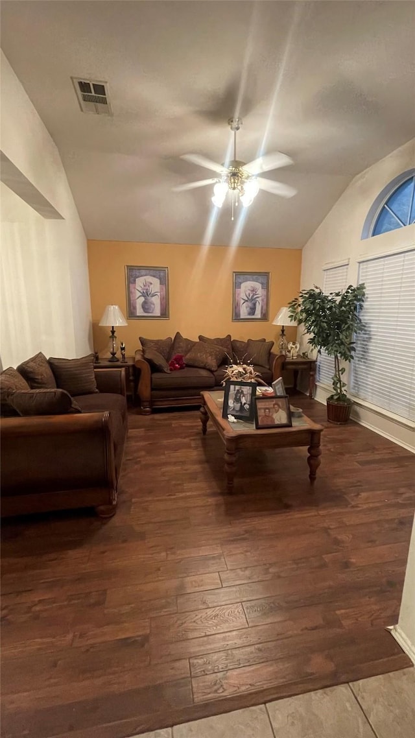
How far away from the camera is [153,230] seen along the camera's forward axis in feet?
14.8

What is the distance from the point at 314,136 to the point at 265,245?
2071 mm

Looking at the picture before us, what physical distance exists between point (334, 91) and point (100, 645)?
12.0 ft

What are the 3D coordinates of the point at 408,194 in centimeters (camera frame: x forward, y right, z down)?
(321, 205, -177)

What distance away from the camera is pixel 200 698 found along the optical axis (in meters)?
1.15

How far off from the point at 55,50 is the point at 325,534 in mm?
3497

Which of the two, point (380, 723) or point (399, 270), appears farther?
point (399, 270)

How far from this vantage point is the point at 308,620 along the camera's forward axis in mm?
1427

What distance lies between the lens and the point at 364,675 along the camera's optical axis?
1.22 metres

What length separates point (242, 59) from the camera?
6.70ft

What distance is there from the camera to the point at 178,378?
13.6 ft

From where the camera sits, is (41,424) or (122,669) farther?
(41,424)

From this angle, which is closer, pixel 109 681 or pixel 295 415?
pixel 109 681

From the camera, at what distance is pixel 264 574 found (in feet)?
5.46

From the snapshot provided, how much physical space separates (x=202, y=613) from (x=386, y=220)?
13.1 ft

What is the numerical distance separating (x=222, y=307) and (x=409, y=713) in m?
4.56

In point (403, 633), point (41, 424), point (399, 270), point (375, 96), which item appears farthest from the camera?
point (399, 270)

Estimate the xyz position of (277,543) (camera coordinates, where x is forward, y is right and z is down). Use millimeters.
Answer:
(1880, 418, 1039)

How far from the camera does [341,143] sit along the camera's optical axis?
3109 millimetres

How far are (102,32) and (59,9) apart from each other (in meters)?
0.24

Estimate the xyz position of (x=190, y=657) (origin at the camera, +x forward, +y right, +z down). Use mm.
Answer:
(1280, -70, 1167)

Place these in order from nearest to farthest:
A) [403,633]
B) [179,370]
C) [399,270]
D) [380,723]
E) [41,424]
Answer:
[380,723], [403,633], [41,424], [399,270], [179,370]

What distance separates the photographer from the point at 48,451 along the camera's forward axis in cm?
192
